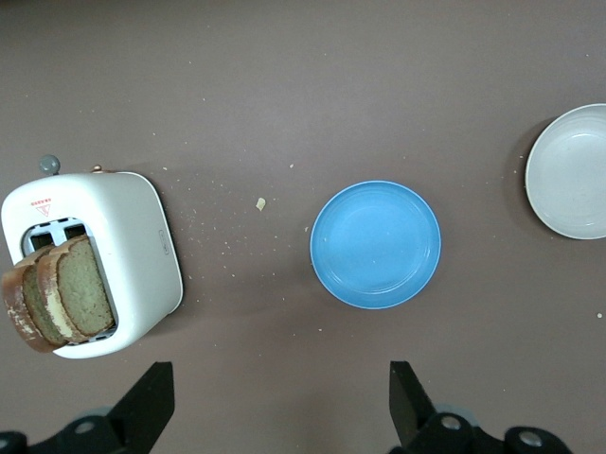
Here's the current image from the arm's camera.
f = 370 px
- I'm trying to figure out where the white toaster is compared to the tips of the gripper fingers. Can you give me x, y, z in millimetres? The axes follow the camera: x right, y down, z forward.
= (-219, -90, 273)
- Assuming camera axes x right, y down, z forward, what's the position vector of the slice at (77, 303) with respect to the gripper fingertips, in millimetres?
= (-233, 15, 223)
